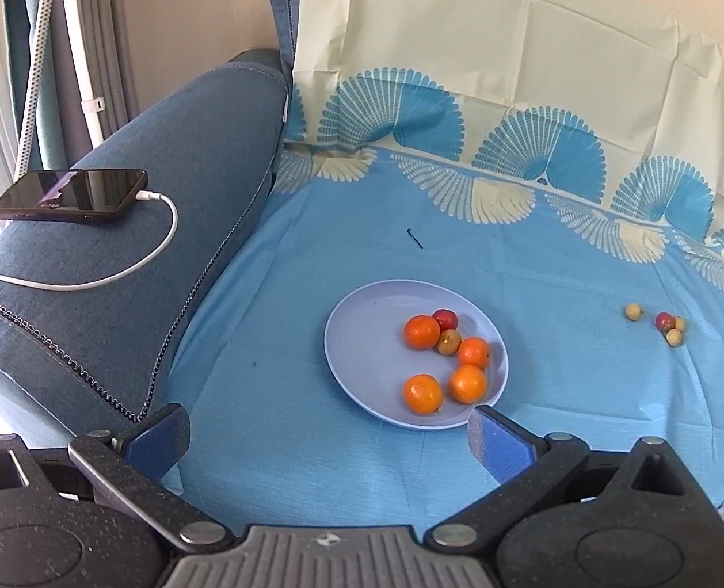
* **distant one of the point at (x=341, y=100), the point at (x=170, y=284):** The point at (x=341, y=100)
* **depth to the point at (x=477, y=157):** 0.727 m
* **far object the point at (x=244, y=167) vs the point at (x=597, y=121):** The point at (x=597, y=121)
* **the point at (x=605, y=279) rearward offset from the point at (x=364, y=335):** 0.133 m
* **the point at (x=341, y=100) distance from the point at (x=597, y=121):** 0.470 m
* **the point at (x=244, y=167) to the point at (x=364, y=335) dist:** 0.276 m
